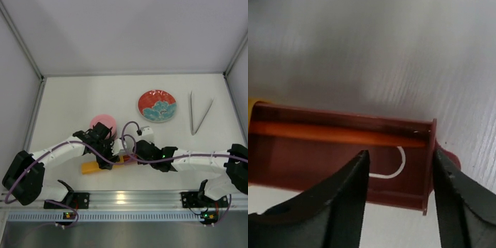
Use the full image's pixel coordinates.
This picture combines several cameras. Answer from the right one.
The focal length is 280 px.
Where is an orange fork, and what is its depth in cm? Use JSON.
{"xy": [322, 130], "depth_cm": 15.6}
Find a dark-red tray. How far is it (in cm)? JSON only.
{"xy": [322, 165], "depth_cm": 16.0}
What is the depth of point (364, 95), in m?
0.192
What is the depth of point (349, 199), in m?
0.098
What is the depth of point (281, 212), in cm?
7.1
